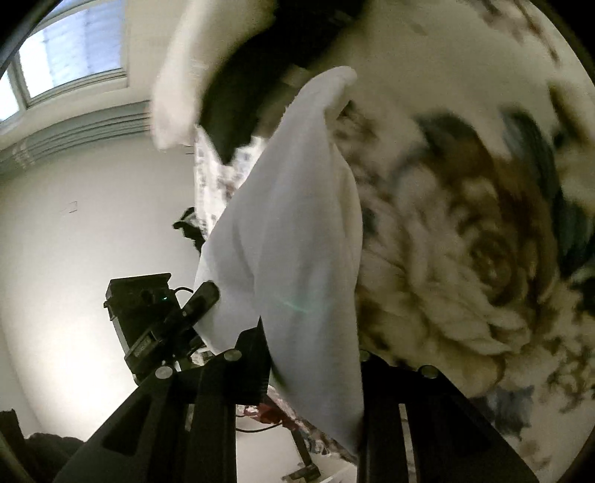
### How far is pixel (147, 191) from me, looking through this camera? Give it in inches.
62.1 in.

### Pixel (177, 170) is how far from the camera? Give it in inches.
68.1 in.

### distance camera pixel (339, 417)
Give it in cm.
6.0 cm.

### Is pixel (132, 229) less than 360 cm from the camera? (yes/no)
Yes.

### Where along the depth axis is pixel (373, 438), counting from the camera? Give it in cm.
4.1 cm.

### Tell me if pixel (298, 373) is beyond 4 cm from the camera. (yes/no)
Yes.

